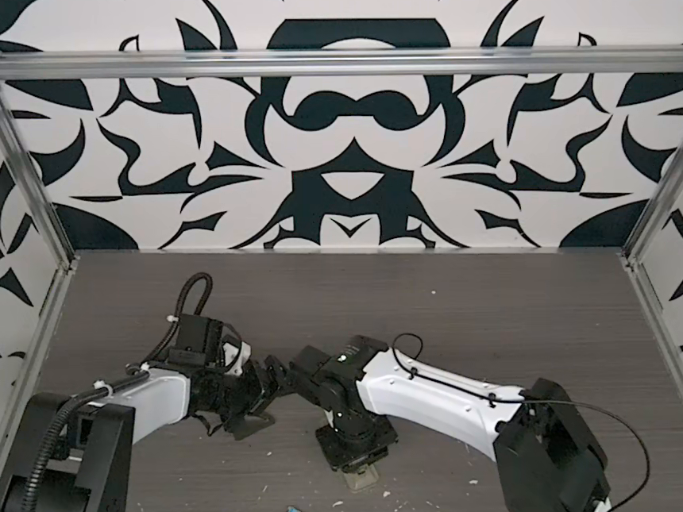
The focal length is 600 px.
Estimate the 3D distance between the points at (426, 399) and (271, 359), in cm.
33.1
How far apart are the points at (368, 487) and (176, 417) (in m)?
0.347
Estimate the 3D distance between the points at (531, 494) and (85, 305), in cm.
95.7
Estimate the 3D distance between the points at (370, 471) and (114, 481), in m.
0.475
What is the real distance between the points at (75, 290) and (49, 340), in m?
0.124
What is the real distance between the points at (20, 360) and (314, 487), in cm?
61.5
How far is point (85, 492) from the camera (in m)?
0.492
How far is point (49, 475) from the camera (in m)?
0.506
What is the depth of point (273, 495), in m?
0.908
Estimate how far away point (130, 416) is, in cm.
53.5
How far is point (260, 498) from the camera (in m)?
0.905
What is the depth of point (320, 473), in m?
0.925
